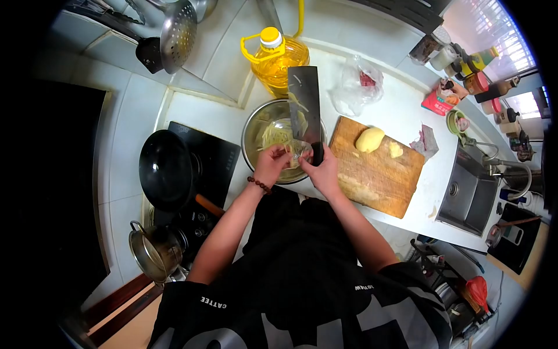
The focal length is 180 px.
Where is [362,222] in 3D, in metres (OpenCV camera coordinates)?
(0.190, 0.125, 0.388)

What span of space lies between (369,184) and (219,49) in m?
0.662

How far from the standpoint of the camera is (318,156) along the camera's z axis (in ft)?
1.397

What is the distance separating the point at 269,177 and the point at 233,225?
138 millimetres

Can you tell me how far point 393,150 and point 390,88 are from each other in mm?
255

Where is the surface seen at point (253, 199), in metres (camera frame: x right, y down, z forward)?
(-0.069, 0.067, 0.398)

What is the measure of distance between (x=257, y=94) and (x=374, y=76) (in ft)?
1.505

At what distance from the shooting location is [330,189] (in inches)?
16.63

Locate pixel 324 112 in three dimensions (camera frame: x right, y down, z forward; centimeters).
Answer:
(15.4, -21.7, 63.0)

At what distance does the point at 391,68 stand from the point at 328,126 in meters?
0.374

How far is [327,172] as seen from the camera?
0.419 meters

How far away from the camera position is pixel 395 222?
1.917ft

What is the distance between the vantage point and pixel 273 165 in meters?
0.432

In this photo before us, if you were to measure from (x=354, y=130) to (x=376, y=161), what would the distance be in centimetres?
14.1

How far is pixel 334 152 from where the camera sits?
613 millimetres

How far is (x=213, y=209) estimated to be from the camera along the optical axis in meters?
0.534

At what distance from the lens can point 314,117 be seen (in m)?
0.392

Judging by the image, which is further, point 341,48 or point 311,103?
point 341,48

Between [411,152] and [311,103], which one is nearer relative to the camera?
[311,103]

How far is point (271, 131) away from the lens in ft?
2.158

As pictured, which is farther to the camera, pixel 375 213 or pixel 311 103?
pixel 375 213
